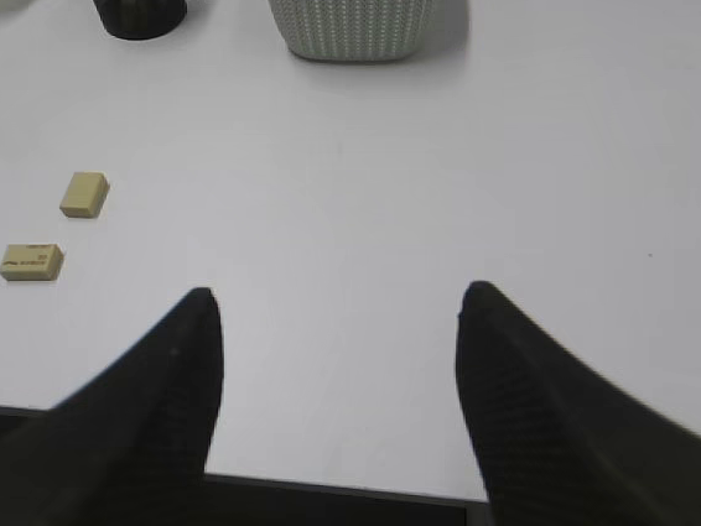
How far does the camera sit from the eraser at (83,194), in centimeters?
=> 42.1
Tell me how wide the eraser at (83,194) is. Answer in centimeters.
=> 2.6
